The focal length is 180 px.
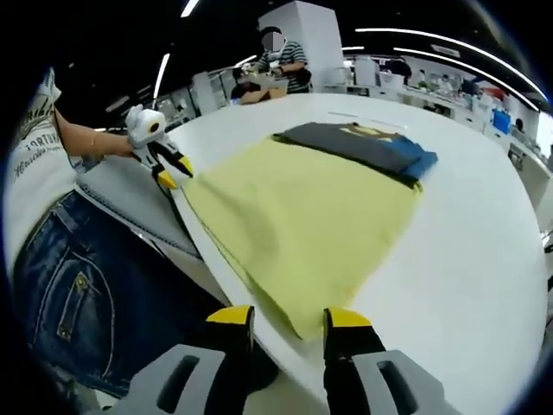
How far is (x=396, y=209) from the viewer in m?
0.172

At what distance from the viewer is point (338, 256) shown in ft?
0.494

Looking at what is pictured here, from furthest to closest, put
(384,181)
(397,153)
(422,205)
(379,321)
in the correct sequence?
(397,153) → (384,181) → (422,205) → (379,321)

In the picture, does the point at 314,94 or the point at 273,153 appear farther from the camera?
the point at 314,94

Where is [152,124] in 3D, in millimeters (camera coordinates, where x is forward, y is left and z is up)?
(236, 247, 182)

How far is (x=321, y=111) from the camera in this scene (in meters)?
0.587

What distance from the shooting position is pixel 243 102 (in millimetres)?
1188

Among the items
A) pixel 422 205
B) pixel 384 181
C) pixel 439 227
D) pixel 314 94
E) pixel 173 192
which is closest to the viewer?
pixel 439 227

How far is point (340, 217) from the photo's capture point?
180 mm

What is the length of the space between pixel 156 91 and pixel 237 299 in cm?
640.7

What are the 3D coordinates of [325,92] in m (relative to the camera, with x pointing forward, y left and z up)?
(2.390, -0.643, 2.116)

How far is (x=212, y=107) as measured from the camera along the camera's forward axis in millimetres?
4538

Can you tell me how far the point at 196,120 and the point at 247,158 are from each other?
1.309 m

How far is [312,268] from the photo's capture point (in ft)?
0.483

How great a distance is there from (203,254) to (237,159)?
22.2 centimetres

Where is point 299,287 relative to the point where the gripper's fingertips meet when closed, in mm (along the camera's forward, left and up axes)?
(10, 1, 4)

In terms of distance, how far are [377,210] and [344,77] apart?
9.777 ft

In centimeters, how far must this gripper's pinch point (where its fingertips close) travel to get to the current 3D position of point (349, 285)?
3.9

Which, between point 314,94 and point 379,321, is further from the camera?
point 314,94

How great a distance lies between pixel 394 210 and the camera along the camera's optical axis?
17.2 cm

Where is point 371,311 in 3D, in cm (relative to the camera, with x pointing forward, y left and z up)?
(11.3, -6.3, -6.6)

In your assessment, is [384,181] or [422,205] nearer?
[422,205]

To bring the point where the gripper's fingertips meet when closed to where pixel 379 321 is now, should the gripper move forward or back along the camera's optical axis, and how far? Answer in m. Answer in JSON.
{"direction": "back", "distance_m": 0.022}

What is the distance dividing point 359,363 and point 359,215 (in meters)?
0.148

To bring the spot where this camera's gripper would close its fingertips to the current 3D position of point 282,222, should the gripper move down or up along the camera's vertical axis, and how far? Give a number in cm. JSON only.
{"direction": "up", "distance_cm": 5.5}

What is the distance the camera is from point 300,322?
119 mm

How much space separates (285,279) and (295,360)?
67mm
